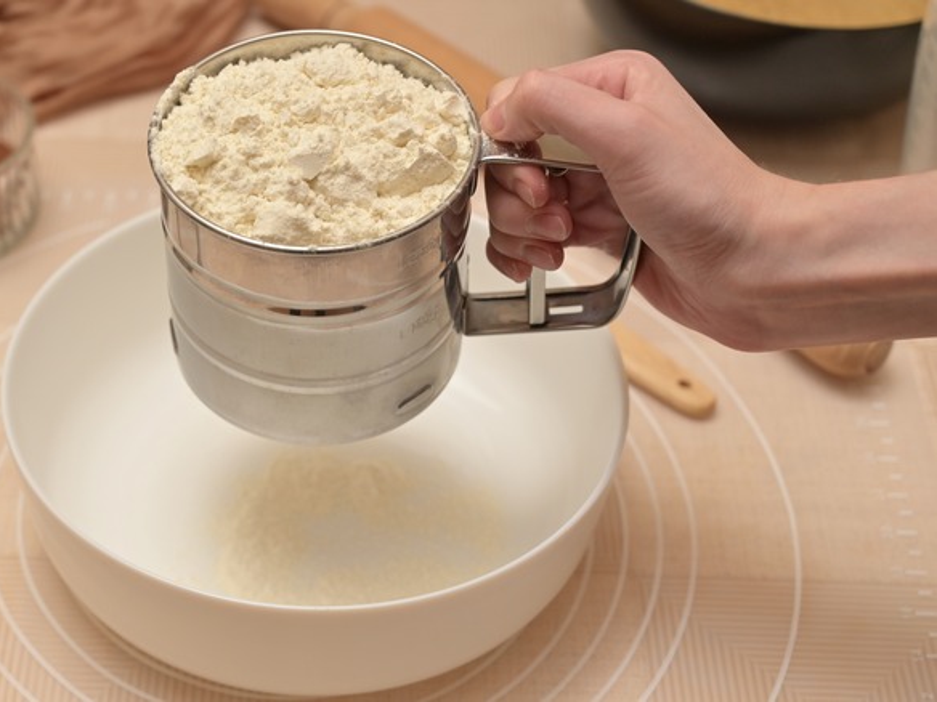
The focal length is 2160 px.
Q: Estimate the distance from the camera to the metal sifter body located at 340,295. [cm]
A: 69.5
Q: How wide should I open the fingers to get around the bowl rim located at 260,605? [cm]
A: 21.2
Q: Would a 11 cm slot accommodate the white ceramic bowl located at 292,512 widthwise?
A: no
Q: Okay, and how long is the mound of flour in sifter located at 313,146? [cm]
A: 10.3
